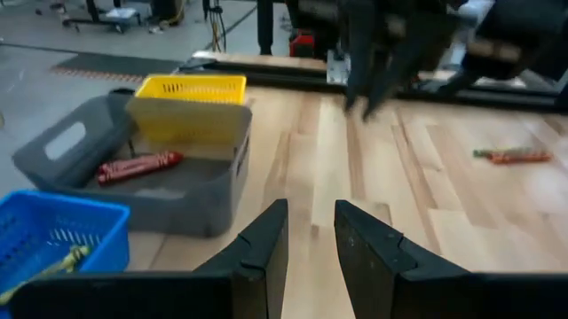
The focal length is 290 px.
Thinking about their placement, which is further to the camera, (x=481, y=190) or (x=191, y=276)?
(x=481, y=190)

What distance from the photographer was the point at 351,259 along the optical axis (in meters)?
0.086

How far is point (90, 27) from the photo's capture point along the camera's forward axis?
3.611m

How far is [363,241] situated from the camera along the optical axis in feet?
0.253

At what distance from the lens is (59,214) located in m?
0.251

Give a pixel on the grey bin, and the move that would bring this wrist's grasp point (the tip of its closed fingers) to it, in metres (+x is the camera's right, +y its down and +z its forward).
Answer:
(80, 151), offset (-0.242, -0.032, 0.211)

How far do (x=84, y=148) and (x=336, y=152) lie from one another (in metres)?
0.312

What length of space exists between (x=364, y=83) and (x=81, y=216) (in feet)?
0.851

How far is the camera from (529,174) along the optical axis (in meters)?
0.384

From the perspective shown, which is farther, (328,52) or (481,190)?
(328,52)

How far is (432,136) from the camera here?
44.7 cm

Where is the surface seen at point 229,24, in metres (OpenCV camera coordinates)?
(-0.750, -1.810, 3.752)

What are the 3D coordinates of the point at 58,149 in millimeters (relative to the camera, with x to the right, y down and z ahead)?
(-235, -13, 293)

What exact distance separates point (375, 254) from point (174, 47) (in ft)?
11.947

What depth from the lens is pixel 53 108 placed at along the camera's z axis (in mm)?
2085

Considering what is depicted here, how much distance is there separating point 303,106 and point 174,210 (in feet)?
1.029

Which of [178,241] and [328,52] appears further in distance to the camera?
[328,52]

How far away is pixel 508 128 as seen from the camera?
1.554ft
